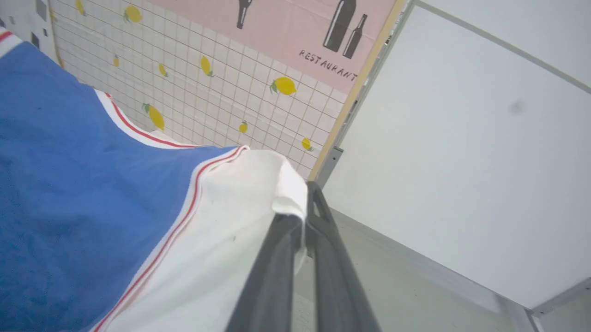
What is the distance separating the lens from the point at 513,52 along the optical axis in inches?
24.21

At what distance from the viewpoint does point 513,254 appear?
0.915m

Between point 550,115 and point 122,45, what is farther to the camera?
point 122,45

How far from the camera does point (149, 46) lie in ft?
2.476

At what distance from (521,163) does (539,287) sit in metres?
0.677

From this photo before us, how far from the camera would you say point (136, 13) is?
2.332 feet

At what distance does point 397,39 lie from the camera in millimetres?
682

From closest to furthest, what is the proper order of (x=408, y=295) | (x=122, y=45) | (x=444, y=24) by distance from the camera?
(x=444, y=24)
(x=122, y=45)
(x=408, y=295)

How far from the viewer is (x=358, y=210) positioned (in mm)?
1038

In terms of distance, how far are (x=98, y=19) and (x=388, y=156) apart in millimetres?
1153

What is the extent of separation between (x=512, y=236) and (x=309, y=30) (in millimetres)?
1093

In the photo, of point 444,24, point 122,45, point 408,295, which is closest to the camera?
point 444,24

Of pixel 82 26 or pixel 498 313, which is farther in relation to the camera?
pixel 498 313

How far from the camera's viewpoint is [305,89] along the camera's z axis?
2.231 feet

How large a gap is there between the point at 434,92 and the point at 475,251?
732 mm

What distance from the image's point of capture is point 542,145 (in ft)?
2.307

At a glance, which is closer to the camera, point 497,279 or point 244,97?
point 244,97

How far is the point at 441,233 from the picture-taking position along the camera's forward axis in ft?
3.186

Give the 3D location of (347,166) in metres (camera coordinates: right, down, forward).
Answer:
(0.220, 0.008, 0.946)

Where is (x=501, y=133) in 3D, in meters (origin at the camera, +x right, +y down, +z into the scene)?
(0.674, -0.104, 0.724)

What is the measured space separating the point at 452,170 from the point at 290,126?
0.615 metres

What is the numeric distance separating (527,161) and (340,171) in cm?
63.7

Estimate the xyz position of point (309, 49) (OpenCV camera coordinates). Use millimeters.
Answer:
(39, -319, 628)
